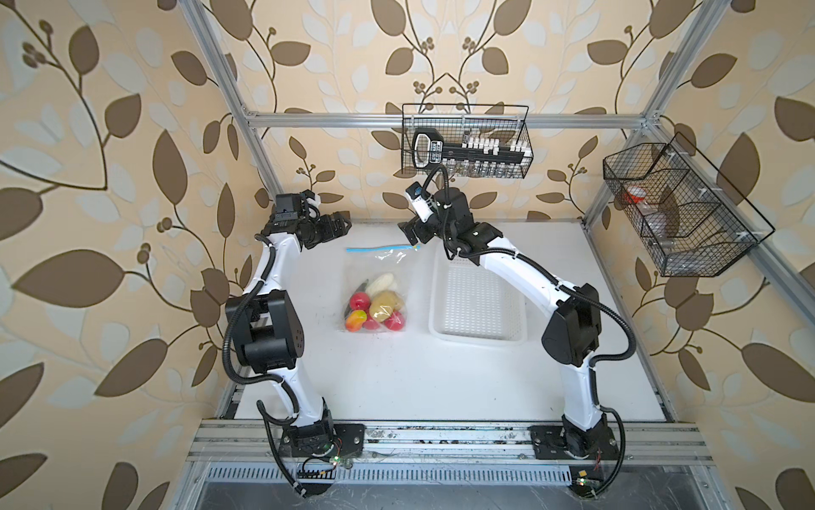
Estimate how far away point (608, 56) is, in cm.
81.6
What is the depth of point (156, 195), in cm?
65.2
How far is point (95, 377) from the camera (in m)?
0.531
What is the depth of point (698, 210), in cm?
72.8
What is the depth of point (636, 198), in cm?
82.3
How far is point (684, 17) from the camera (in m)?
0.753
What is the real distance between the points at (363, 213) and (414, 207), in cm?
53.1
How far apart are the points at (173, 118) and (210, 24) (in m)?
0.277
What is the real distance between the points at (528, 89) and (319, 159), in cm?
68.4
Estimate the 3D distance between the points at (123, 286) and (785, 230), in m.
1.235
